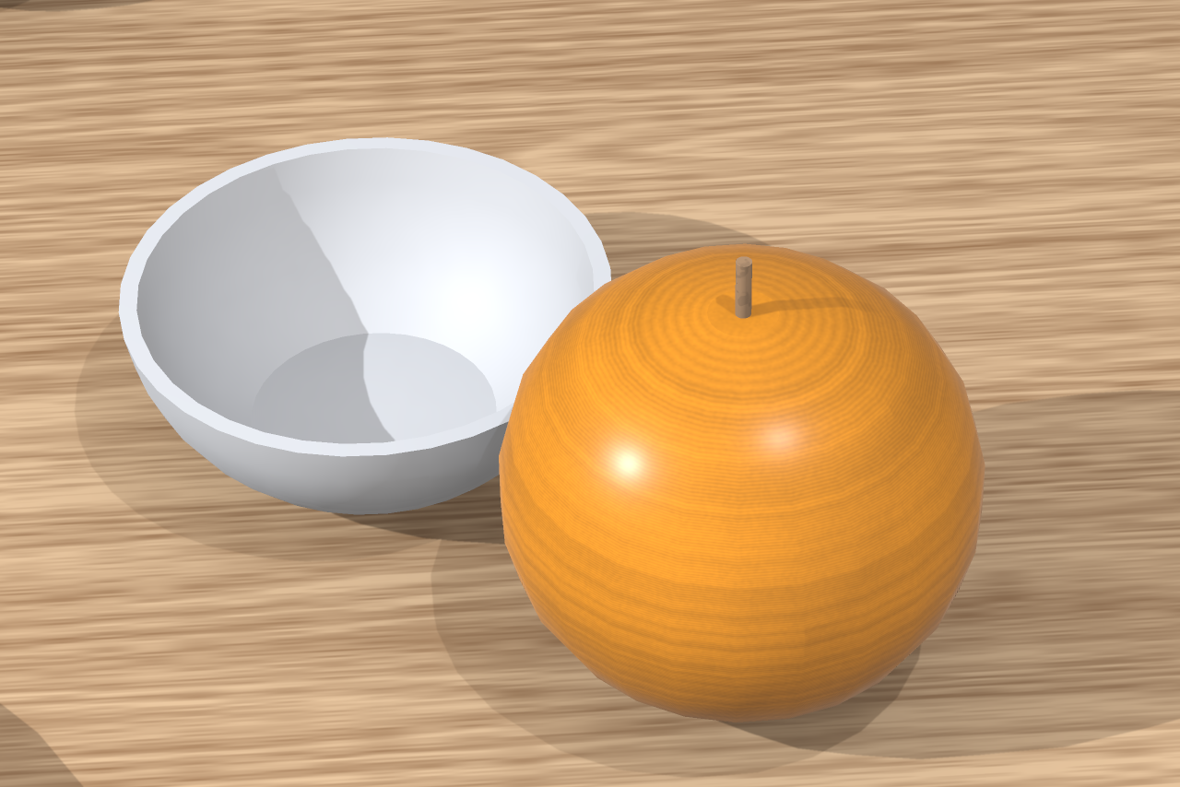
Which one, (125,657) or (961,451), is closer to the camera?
(961,451)

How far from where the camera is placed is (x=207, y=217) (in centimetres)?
71.6

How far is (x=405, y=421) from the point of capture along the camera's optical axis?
711 mm

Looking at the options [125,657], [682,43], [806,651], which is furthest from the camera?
[682,43]

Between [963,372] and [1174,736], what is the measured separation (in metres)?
0.092

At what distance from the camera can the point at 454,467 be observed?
2.204 feet

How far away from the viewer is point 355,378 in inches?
28.34

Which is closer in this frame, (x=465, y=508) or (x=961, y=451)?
(x=961, y=451)

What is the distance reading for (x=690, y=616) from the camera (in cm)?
62.1

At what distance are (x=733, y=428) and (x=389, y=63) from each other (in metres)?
0.199

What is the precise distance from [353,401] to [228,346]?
0.024 meters

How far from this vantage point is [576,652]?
0.643 m

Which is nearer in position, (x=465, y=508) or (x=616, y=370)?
(x=616, y=370)

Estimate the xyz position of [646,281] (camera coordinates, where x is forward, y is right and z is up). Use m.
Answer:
(0.641, 0.009, 0.017)

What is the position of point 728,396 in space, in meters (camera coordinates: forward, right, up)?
(0.619, 0.021, 0.000)

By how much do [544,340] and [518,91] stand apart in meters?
0.088

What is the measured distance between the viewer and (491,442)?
0.671 metres

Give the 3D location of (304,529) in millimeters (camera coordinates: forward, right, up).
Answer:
(697, -48, -23)

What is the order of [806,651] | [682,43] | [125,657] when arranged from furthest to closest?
[682,43] → [125,657] → [806,651]

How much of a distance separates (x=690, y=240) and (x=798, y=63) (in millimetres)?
57

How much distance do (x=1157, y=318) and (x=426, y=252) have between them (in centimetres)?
13.0

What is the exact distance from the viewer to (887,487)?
0.621 m

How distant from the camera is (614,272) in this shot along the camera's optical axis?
747mm
